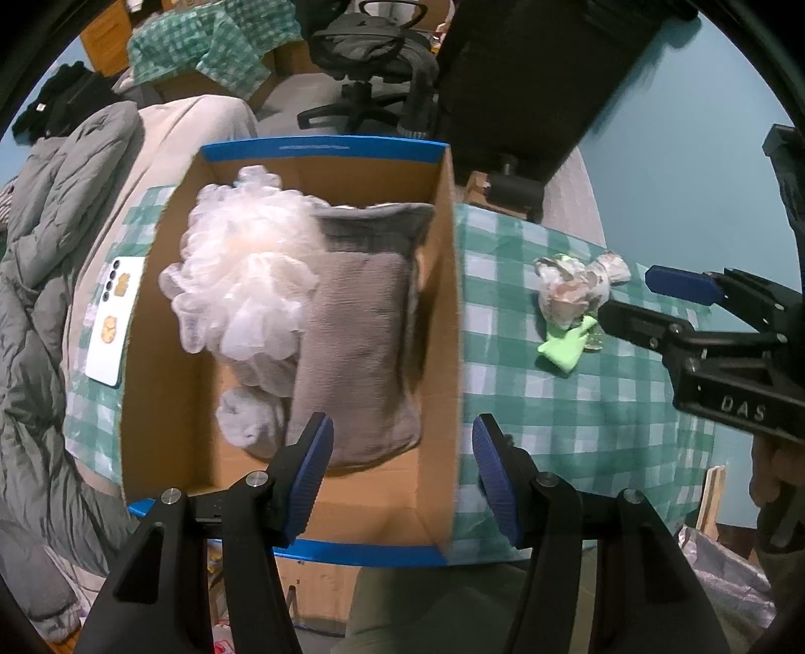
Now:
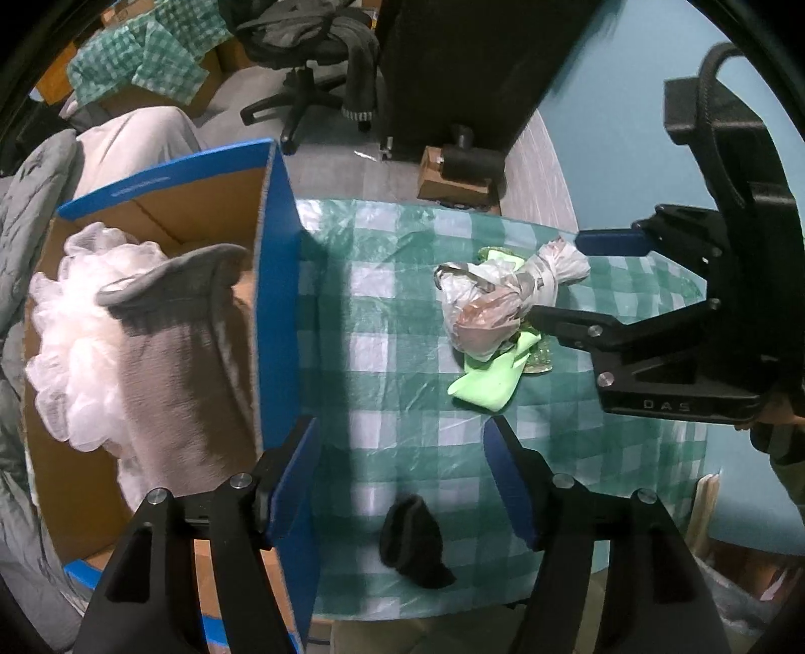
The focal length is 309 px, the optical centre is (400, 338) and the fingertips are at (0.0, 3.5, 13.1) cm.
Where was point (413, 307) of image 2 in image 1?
[509, 290]
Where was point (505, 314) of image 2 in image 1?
[580, 296]
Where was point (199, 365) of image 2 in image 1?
[401, 287]
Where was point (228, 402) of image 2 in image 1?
[400, 325]
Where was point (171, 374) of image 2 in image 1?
[386, 285]
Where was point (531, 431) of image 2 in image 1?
[587, 394]
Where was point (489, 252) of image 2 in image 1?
[563, 256]
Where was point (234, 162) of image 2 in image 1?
[409, 153]
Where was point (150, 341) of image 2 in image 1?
[372, 257]
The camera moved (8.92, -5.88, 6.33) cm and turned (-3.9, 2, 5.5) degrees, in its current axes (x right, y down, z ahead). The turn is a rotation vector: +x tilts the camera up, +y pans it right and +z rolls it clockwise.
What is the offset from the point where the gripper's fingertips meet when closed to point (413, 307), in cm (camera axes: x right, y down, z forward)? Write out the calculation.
Same point in image 1: (509, 290)
Lens distortion: too large to triangulate
Estimated depth ≈ 25.2 cm
Right of the camera = (x - centre x) · depth / focal length = (413 - 400) · 25.2 / 309 = 1.1 cm
Down from the camera = (y - centre y) · depth / focal length = (307 - 338) · 25.2 / 309 = -2.5 cm
From the fingertips = (right, down, depth) - fingertips = (1.1, -2.5, 25.2) - (0.0, 3.5, 13.1) = (1.1, -6.0, 12.1) cm
Between the fingers? no
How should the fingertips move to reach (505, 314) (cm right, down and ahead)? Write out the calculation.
Same point in image 1: (580, 296)
Lens distortion: too large to triangulate
Estimated depth ≈ 20.5 cm
Right of the camera ≈ 7.3 cm
Down from the camera ≈ -1.7 cm
From the fingertips = (right, down, depth) - fingertips = (7.3, -1.7, 20.5) - (0.0, 3.5, 13.1) = (7.3, -5.2, 7.4) cm
Between the fingers? no
